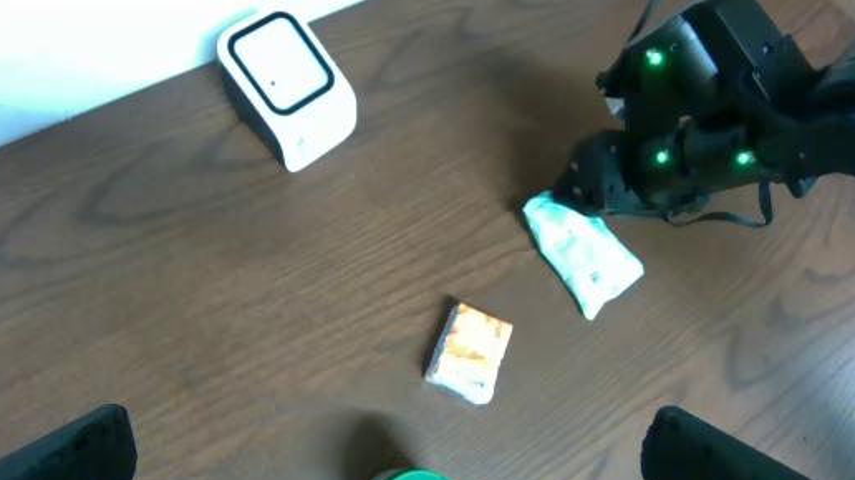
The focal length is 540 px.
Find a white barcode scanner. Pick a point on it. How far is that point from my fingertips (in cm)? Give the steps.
Where the fingertips would meet: pixel (379, 435), depth ≈ 9.5 cm
White barcode scanner: pixel (287, 86), depth ≈ 48.0 cm
Forward = object depth − fingertip depth = 48.0 − 9.5 = 38.5 cm
Right of the fingertips ≈ -8.6 cm
Down from the fingertips ≈ -17.5 cm
Distance = √(forward² + right² + down²) = √(38.5² + (-8.6)² + (-17.5)²) = 43.2 cm
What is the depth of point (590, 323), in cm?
52.1
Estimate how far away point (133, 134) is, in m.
0.52
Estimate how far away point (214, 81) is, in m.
0.55
